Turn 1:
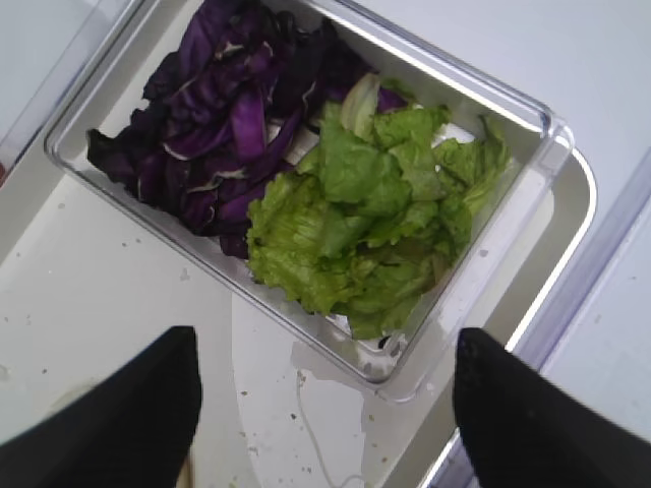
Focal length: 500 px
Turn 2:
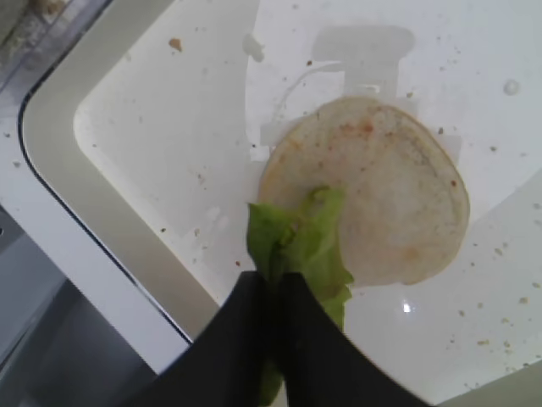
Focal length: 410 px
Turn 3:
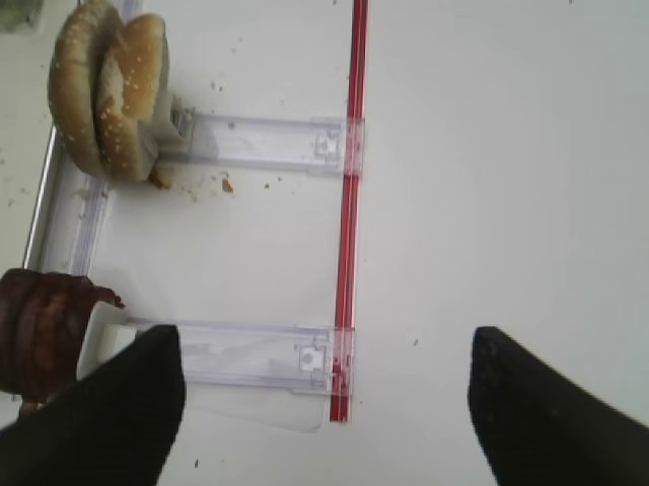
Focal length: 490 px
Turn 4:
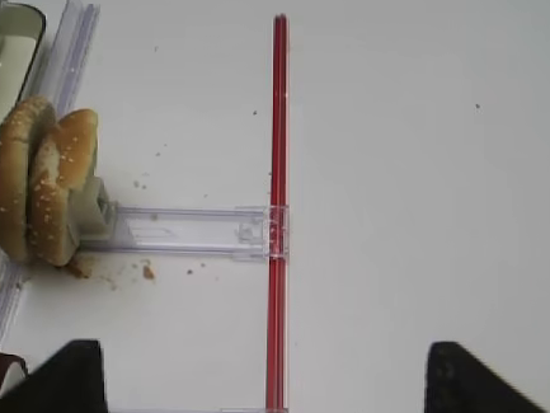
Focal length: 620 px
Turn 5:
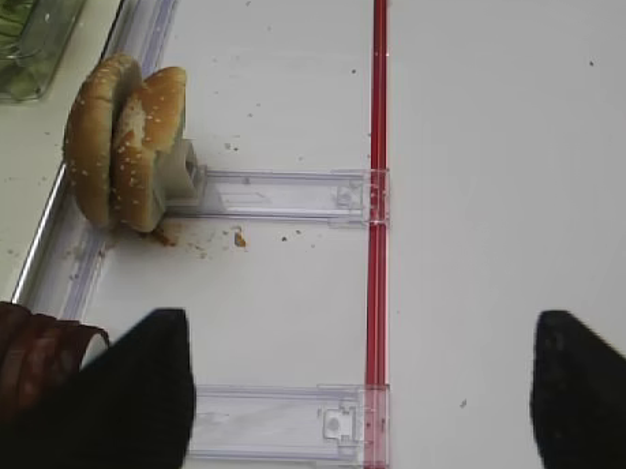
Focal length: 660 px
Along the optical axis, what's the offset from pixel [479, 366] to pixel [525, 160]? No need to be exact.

70 mm

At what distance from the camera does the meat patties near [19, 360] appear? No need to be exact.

295 mm

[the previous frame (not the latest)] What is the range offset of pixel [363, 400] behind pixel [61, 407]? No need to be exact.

247 mm

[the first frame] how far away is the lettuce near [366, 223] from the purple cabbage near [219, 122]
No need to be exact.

97 mm

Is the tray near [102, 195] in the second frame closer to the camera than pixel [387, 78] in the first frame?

Yes

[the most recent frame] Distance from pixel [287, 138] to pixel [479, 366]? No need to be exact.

190 mm

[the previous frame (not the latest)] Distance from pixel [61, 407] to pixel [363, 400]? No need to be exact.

272 mm

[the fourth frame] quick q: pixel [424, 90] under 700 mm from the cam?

Yes

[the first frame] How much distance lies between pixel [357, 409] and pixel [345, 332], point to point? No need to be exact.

37 mm

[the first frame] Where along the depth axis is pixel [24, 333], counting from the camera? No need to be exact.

272 mm

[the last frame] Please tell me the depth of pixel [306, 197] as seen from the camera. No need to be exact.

411 mm

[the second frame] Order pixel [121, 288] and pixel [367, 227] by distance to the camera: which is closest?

Pixel [367, 227]

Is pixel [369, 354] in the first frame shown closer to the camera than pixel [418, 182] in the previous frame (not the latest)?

Yes

